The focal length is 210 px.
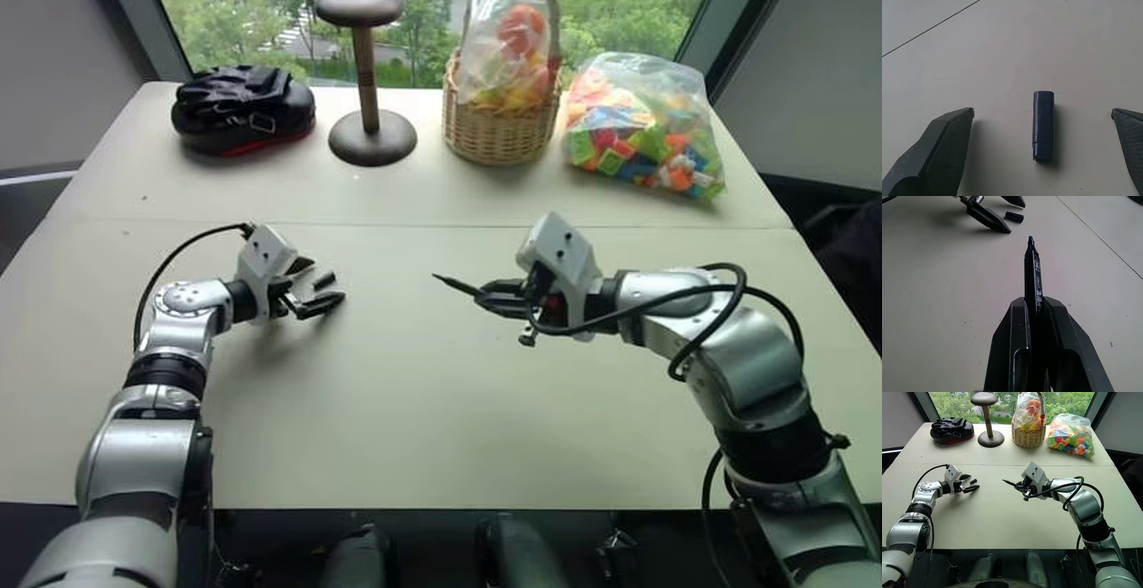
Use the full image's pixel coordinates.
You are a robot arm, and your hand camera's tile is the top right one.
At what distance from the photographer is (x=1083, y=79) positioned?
115 millimetres

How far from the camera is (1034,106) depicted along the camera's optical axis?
10.0cm

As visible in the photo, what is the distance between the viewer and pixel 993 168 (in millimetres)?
93

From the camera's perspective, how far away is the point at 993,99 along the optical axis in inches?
4.46

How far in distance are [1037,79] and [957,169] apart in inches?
2.53

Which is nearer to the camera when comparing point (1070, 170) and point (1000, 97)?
point (1070, 170)

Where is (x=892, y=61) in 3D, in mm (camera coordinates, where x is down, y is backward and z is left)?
(-24, -141, 79)

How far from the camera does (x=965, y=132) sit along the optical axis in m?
0.092

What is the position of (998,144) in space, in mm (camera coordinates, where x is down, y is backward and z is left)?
(22, -99, 7)

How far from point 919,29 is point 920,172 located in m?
0.130

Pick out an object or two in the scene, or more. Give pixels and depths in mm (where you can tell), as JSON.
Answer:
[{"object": "cap", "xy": [1043, 125], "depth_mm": 95}, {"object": "table", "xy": [1109, 34]}]

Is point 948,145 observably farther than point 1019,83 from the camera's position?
No

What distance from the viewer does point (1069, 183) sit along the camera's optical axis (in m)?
0.086

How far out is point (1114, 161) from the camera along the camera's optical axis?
89 mm

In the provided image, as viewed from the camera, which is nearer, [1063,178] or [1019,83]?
[1063,178]

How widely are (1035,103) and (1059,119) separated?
0.015 meters

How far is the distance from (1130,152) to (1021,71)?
0.070 m

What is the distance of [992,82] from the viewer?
120 millimetres
